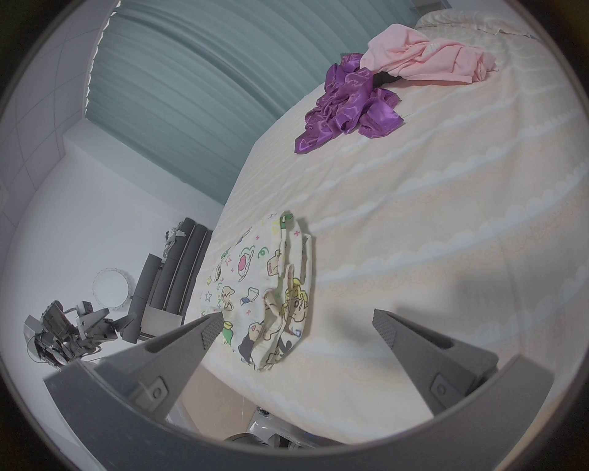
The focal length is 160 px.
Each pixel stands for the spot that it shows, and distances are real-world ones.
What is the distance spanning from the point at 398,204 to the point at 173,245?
2126mm

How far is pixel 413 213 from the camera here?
0.133 meters

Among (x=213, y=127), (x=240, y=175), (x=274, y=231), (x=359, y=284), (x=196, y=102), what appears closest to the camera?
(x=359, y=284)

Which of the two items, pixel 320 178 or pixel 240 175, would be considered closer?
pixel 320 178

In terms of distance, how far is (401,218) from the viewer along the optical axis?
0.466 feet

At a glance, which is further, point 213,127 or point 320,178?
point 213,127

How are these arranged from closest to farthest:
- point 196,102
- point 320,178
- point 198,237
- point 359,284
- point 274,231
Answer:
1. point 359,284
2. point 274,231
3. point 320,178
4. point 196,102
5. point 198,237

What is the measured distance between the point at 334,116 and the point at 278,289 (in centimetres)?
37.3

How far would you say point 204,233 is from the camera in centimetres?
195.7

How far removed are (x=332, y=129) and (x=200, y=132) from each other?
5.770ft

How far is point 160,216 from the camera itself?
179.6cm

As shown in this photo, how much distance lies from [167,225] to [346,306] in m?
2.503

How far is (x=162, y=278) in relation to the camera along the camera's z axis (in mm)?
1417

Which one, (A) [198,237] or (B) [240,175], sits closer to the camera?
(B) [240,175]

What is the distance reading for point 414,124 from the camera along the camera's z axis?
0.561 feet

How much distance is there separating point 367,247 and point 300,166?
0.893 feet

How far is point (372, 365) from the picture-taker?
0.324 feet

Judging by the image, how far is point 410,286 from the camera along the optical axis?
11.0 centimetres

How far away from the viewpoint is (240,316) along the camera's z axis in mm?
190

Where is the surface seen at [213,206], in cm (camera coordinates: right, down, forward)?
(-118.9, -43.4, 216.0)

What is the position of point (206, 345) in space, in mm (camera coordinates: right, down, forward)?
(-48, 60, 69)

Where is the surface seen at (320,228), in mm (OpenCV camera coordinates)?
(37, -10, 220)

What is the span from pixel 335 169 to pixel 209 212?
7.394 feet
